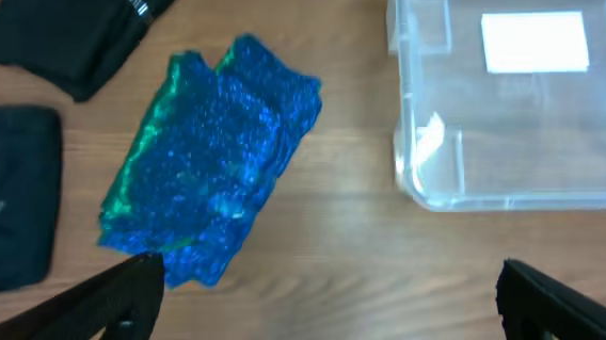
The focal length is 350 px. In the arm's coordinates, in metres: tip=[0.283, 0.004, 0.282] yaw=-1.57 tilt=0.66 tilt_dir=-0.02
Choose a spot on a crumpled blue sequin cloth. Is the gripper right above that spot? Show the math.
Crumpled blue sequin cloth: at (211, 184)
Going straight down, the gripper lands at: (323, 233)
Error right in the image ≈ -0.108 m
Error up in the image ≈ 0.046 m
Image right, in the arm's axes = (cos(yaw), sin(yaw)) = (cos(-1.57), sin(-1.57)) = (0.001, -1.000)
Image up, in the arm's axes = (-sin(yaw), cos(yaw)) = (1.000, 0.001)
Move = error right × image right + error up × image up = -0.108 × (0.001, -1.000) + 0.046 × (1.000, 0.001) = (0.046, 0.108) m
New position = tip + move = (0.283, 0.004) + (0.046, 0.108) = (0.329, 0.112) m
Length of the move = √(0.046² + 0.108²) = 0.117 m
Lined up (within 0.02 m)? 0.117 ≥ 0.02, so no
